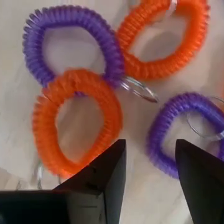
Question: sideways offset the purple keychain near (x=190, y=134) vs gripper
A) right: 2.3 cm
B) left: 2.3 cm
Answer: A)

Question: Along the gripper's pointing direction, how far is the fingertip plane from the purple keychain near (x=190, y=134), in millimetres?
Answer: 12 mm

